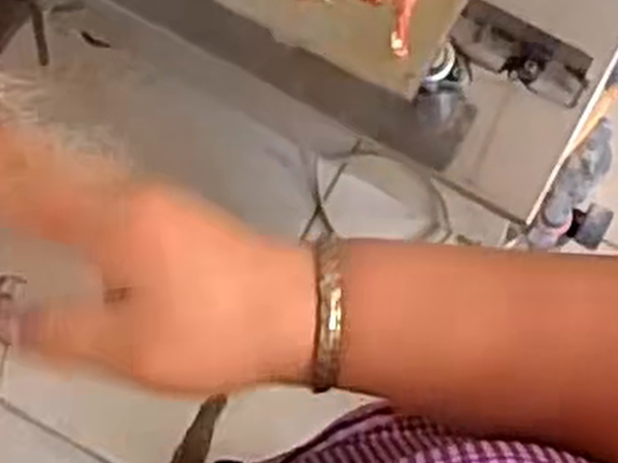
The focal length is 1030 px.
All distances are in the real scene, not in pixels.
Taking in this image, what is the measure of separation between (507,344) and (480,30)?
51.6cm

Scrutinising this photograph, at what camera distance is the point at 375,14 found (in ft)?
2.103

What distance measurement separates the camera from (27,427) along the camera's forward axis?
56.63 inches

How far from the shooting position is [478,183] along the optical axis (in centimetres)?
126.7

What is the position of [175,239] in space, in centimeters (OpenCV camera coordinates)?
(-4.6, 0.2, 37.6)

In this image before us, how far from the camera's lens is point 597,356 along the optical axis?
0.361 metres

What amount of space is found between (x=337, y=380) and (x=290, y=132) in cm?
111.4

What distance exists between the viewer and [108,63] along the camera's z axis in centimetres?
151.3

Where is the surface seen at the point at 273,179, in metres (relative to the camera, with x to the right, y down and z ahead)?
(-0.049, -0.076, 1.501)

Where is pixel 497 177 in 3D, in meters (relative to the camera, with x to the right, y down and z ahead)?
(0.233, -0.066, 1.264)

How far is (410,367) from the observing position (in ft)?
1.237

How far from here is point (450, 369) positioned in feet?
1.226

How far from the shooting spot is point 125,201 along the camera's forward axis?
37.5 centimetres

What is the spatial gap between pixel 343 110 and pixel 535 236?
33.5 centimetres

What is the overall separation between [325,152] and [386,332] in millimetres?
1111

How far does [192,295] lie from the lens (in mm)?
373
